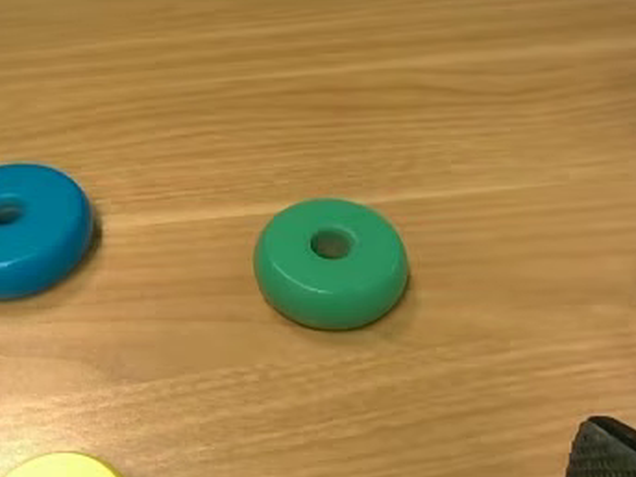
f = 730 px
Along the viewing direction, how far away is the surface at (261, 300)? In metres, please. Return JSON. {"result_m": 0.278}
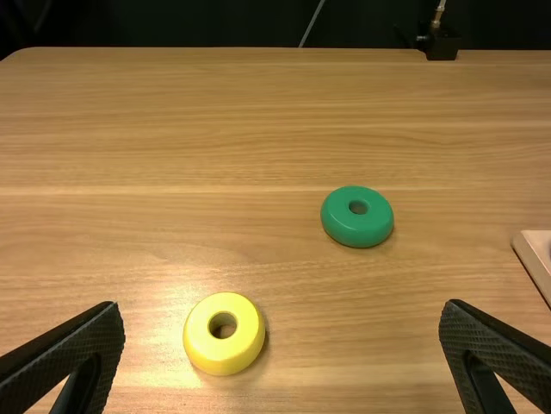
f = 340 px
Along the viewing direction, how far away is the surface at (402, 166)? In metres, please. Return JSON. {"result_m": 0.336}
